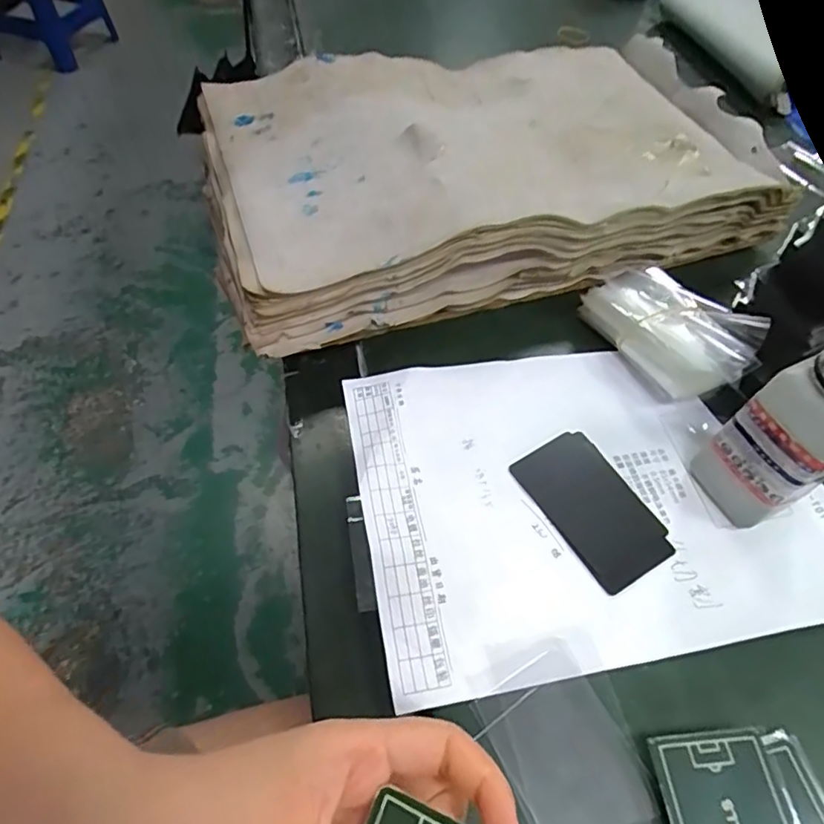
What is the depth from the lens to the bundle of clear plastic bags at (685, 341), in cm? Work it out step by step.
Edges: (582, 295), (747, 370)
Real size parallel to the image plane ≈ 13.1 cm
Size in the image = √((747 − 582)² + (370 − 295)²) = 181 px
Focal length ≈ 580 px
Distance = focal length × real size ÷ size in the image = 580 × 13.1 ÷ 181 = 42.0 cm
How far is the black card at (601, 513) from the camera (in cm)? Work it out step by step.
Edges: (542, 445), (645, 574)
Real size parallel to the image plane ≈ 10.2 cm
Size in the image = √((645 − 542)² + (574 − 445)²) = 165 px
Distance = focal length × real size ÷ size in the image = 580 × 10.2 ÷ 165 = 35.9 cm
